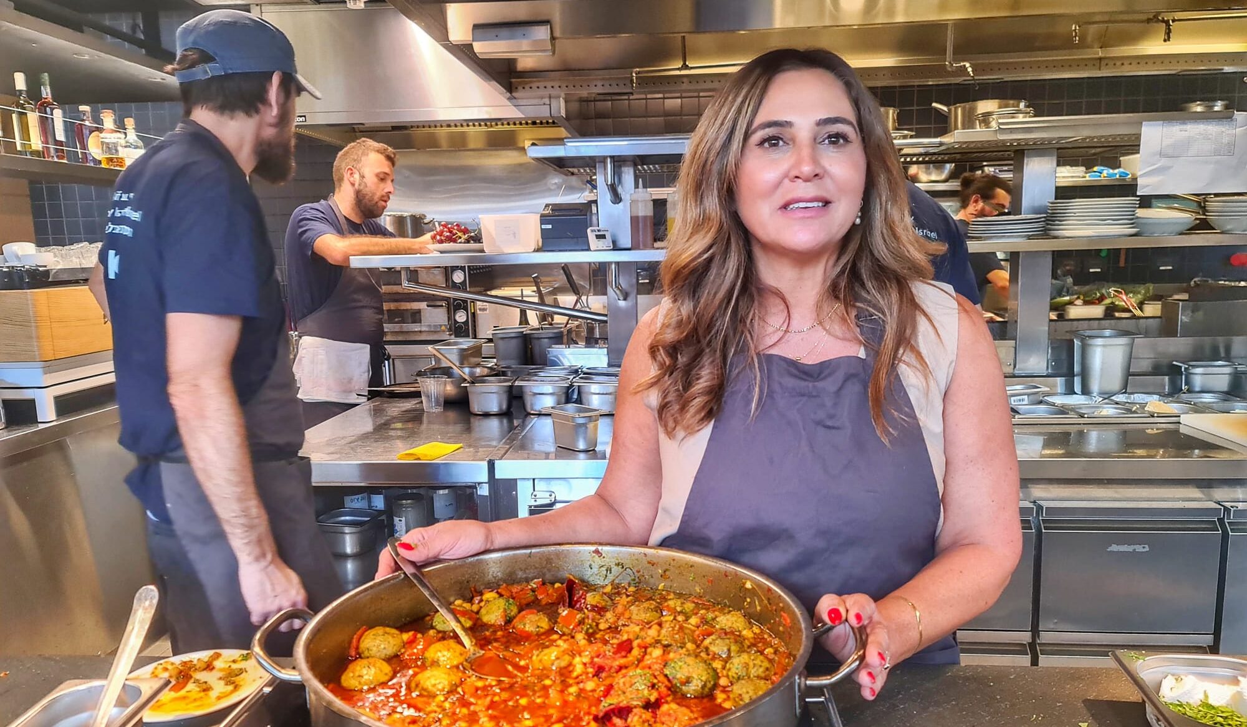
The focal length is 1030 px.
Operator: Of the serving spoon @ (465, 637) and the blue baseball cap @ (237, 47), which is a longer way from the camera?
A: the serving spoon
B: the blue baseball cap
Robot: B: the blue baseball cap
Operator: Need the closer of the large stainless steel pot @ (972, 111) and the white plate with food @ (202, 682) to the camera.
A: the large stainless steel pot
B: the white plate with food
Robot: B: the white plate with food
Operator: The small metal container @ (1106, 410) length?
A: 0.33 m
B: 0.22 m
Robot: B: 0.22 m
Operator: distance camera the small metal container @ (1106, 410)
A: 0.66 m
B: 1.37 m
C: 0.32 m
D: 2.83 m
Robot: D: 2.83 m
